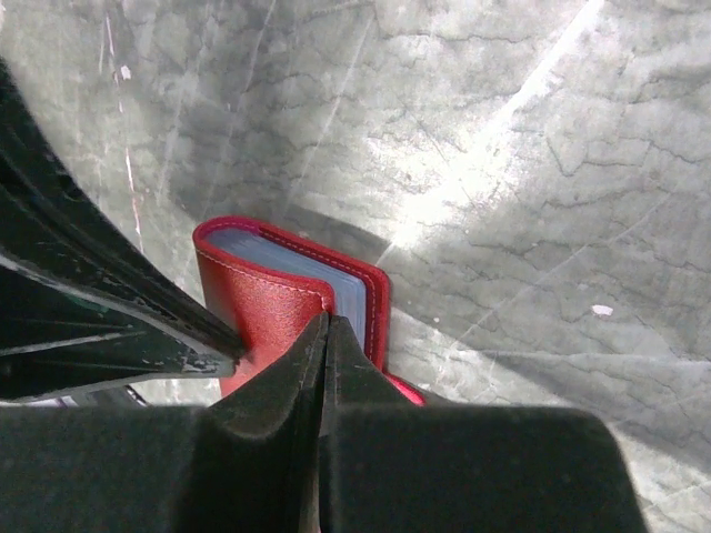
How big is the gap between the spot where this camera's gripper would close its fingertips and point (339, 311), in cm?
0.8

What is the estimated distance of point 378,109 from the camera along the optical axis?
0.13 m

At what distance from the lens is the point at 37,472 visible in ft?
0.10

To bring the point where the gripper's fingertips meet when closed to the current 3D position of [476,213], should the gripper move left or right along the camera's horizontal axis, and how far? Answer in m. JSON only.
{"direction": "right", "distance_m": 0.039}

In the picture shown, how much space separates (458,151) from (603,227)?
0.04 m

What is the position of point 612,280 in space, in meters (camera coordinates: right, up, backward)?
(0.059, -0.003, -0.111)

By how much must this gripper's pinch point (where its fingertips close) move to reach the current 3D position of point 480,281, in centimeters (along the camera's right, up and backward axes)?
(4.2, 1.4, 1.5)

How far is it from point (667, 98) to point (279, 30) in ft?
0.34

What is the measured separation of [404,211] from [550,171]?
4.3 cm

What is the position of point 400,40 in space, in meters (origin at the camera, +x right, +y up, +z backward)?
(0.011, 0.057, -0.120)

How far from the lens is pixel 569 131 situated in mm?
104

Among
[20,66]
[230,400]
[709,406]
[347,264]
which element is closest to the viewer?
[230,400]

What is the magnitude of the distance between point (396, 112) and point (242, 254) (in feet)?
0.25

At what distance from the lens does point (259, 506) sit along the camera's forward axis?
0.05m

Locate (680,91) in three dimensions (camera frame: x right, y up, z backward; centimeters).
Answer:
(6.1, 3.3, -9.0)

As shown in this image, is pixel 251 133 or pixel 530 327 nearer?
pixel 530 327

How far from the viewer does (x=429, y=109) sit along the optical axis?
0.403ft

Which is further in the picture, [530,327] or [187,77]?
[187,77]

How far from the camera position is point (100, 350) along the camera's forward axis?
164 millimetres

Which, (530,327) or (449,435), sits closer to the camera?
(449,435)

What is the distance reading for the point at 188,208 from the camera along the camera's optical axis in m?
0.21

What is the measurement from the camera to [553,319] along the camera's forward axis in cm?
12.4

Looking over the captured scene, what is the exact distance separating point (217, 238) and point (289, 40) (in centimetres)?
7.4

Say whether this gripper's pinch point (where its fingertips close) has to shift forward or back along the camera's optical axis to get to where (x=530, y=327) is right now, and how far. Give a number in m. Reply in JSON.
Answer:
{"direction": "back", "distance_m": 0.019}

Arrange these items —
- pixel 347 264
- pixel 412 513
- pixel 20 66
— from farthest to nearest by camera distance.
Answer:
1. pixel 20 66
2. pixel 347 264
3. pixel 412 513

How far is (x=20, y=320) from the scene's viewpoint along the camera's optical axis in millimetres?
152

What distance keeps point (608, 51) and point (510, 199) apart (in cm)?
3.7
